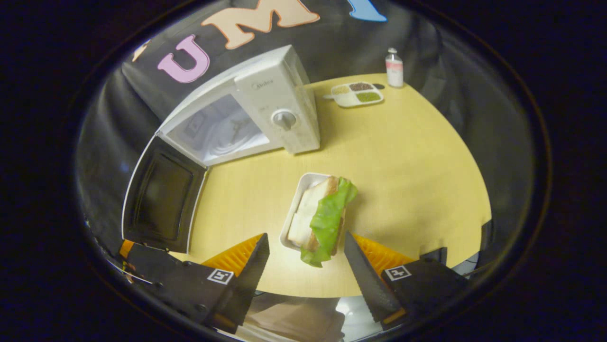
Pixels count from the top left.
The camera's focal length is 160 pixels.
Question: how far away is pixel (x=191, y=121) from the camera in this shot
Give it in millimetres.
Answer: Its depth is about 380 mm.

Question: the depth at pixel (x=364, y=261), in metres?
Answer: Somewhere near 0.089 m.

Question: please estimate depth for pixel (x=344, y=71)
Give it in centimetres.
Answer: About 47.5 cm from the camera.

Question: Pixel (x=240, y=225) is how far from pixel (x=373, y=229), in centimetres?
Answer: Best guess: 30.2 cm.

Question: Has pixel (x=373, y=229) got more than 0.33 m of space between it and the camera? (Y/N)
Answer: N

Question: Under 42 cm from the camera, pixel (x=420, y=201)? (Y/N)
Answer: Y

